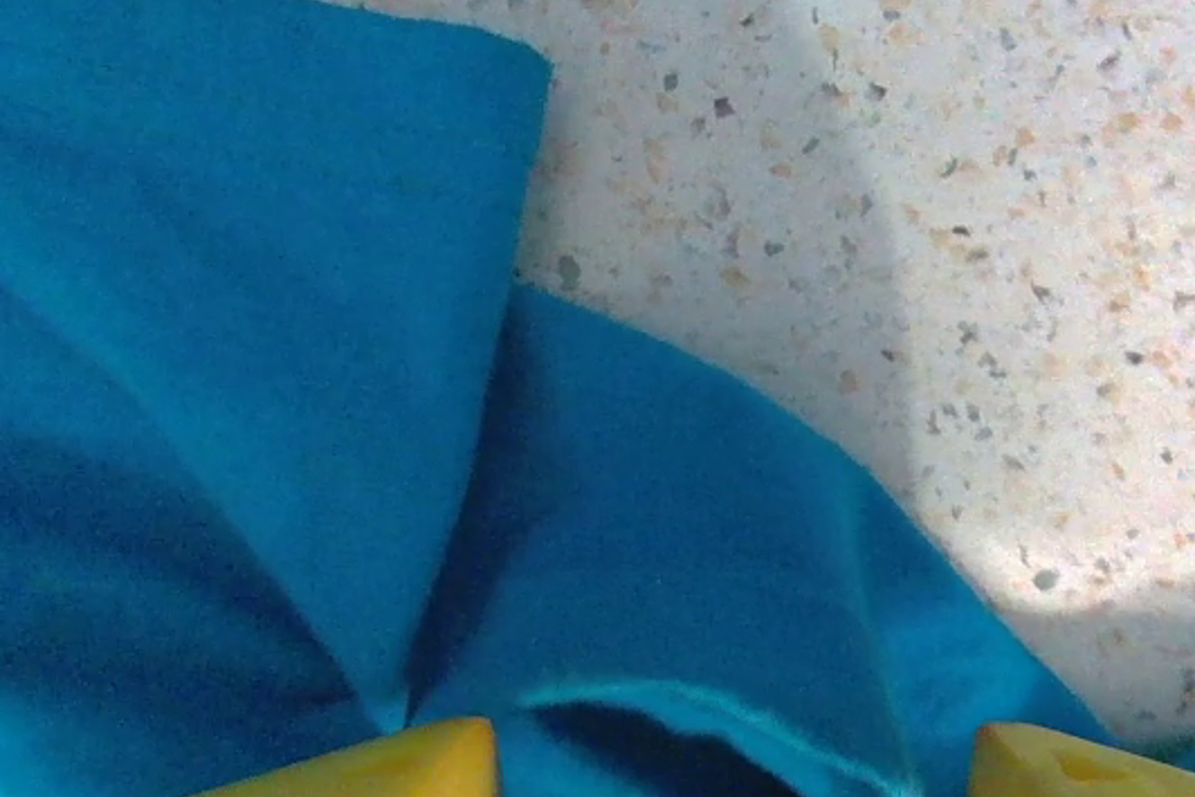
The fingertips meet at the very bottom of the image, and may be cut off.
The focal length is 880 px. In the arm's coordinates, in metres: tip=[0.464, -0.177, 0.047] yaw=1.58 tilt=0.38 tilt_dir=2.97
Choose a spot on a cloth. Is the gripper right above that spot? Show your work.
Cloth: pixel (342, 488)
Spot straight below the gripper: (722, 713)
Offset right in the image ≈ -0.046 m
Offset up in the image ≈ 0.028 m
Image right, in the arm's axes = (cos(yaw), sin(yaw)) = (cos(1.58), sin(1.58)) = (-0.009, 1.000)
Image up, in the arm's axes = (-sin(yaw), cos(yaw)) = (-1.000, -0.009)
Move = offset right × image right + offset up × image up = -0.046 × (-0.009, 1.000) + 0.028 × (-1.000, -0.009) = (-0.028, -0.046) m
Goal = tip + move = (0.464, -0.177) + (-0.028, -0.046) = (0.436, -0.223) m
Distance to move = √((-0.028)² + (-0.046)²) = 0.054 m
Lined up (within 0.02 m)? 0.054 ≥ 0.02, so no
